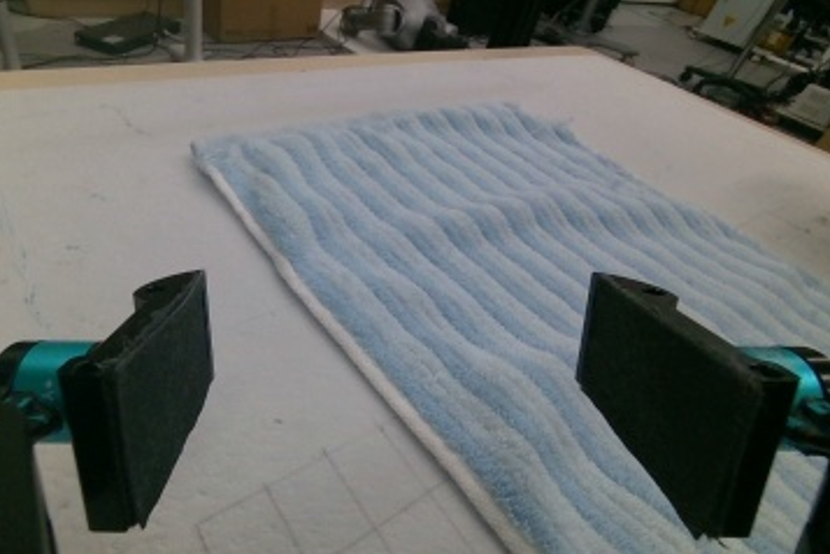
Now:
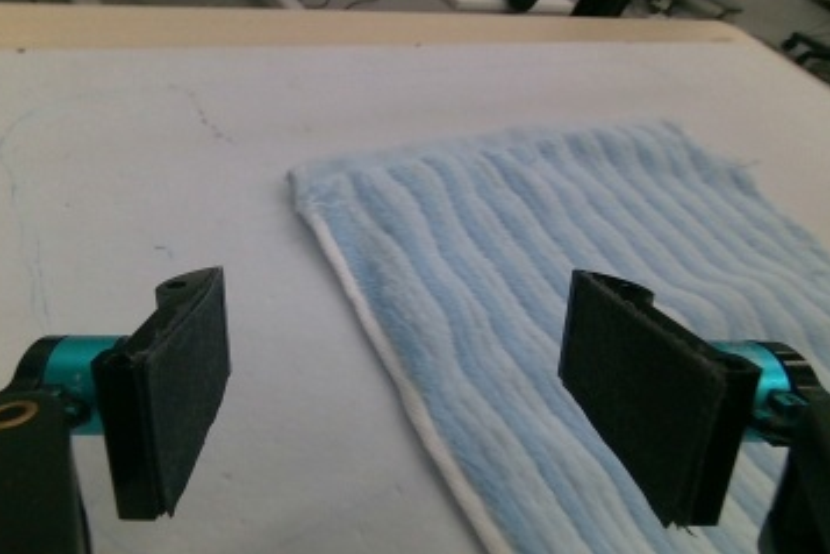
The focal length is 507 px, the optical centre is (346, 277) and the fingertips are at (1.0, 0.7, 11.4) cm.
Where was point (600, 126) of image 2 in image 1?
[446, 106]
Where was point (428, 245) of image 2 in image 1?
[298, 179]
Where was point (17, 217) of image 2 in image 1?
out of view
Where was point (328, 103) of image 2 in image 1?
[225, 106]
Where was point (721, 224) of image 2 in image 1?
[544, 162]
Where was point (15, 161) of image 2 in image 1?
out of view
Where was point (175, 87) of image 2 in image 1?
[105, 106]
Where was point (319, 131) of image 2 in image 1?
[216, 122]
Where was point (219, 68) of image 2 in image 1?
[140, 94]
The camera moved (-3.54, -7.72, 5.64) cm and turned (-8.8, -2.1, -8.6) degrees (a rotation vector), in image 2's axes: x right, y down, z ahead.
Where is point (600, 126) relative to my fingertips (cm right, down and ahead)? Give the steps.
In image 1: (446, 106)
Lens distortion: small
Without the rotation = (446, 106) rotated by (8.8, 2.1, 8.6) degrees = (505, 32)
Parallax in x = 505 − 600 = -95 px
Pixels from centre = 505 − 346 = 159 px
Depth = (focal length × move right − pixels from centre × move ahead) / parallax = (507 × (-3.54) − 159 × 5.64) / (-95) = (-1794.78 − 896.76) / (-95) = -2691.54 / (-95) = 28.3 cm
Right of the camera = (x − centre x) × depth / focal length = (600 − 346) × 28.3 / 507 = 14.2 cm
Down from the camera = (y − centre y) × depth / focal length = (126 − 277) × 28.3 / 507 = -8.4 cm
Offset = (right, down, depth) − fingertips = (14.2, -8.4, 28.3) − (1.0, 0.7, 11.4) = (13.2, -9.1, 16.9) cm
Between the fingers? no
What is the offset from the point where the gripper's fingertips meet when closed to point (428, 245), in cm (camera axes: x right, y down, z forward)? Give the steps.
In image 1: (298, 179)
Lens distortion: small
Without the rotation = (298, 179) rotated by (8.8, 2.1, 8.6) degrees = (337, 91)
Parallax in y = 91 − 245 = -154 px
Pixels from centre = 91 − 277 = -186 px
Depth = (focal length × move down − pixels from centre × move ahead) / parallax = (507 × (-7.72) − (-186) × 5.64) / (-154) = (-3914.04 − (-1049.04)) / (-154) = -2865 / (-154) = 18.6 cm
Right of the camera = (x − centre x) × depth / focal length = (428 − 346) × 18.6 / 507 = 3.0 cm
Down from the camera = (y − centre y) × depth / focal length = (245 − 277) × 18.6 / 507 = -1.2 cm
Offset = (right, down, depth) − fingertips = (3.0, -1.2, 18.6) − (1.0, 0.7, 11.4) = (2.0, -1.9, 7.2) cm
Between the fingers? no
